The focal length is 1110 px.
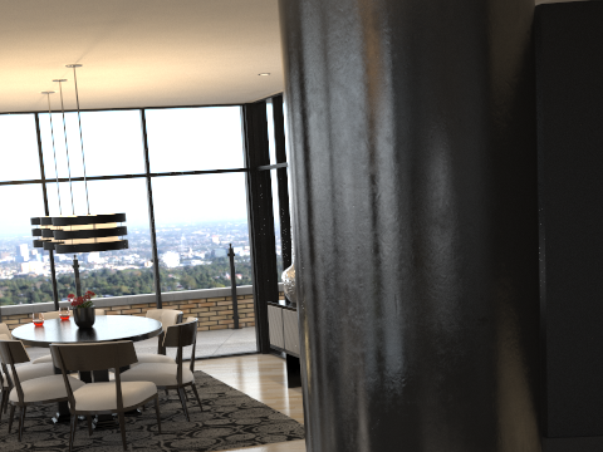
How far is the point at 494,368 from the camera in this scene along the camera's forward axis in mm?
3218

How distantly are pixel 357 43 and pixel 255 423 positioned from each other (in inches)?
228

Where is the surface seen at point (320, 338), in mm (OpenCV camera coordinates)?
(55, 316, 3142)

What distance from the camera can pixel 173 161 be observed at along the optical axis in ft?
40.2

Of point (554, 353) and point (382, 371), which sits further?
point (554, 353)

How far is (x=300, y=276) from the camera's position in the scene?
3.21 meters

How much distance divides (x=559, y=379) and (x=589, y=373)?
0.19 m

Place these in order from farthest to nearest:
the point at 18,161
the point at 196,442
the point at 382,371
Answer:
the point at 18,161
the point at 196,442
the point at 382,371

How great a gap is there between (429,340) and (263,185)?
933cm

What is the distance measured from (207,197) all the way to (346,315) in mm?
9360

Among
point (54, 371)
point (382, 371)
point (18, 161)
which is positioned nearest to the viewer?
point (382, 371)

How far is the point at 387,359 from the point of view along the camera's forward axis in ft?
10.1

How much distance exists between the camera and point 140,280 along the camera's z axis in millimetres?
12141

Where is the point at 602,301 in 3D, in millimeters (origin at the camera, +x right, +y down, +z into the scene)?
(1856, 466, 6867)

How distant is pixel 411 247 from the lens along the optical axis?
309 cm

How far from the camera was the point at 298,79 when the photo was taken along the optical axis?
10.3ft

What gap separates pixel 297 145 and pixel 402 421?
82cm

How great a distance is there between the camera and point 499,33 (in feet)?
10.6

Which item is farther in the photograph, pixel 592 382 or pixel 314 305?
pixel 592 382

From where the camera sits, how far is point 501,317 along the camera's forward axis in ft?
10.6

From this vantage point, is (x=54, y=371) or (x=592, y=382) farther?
(x=54, y=371)

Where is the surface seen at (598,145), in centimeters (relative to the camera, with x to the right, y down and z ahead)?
(178, -47, 684)

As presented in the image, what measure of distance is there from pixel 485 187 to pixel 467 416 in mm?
649
